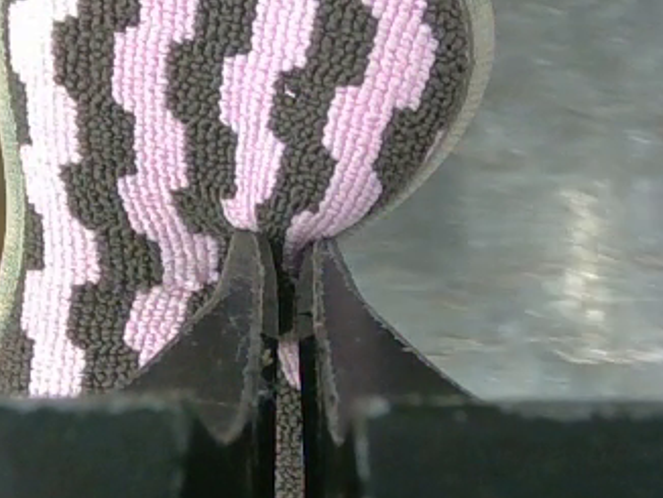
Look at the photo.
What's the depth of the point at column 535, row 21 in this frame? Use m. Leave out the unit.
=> 0.253
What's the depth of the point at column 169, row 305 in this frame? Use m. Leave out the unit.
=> 0.146
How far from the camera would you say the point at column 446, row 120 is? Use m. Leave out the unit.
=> 0.132
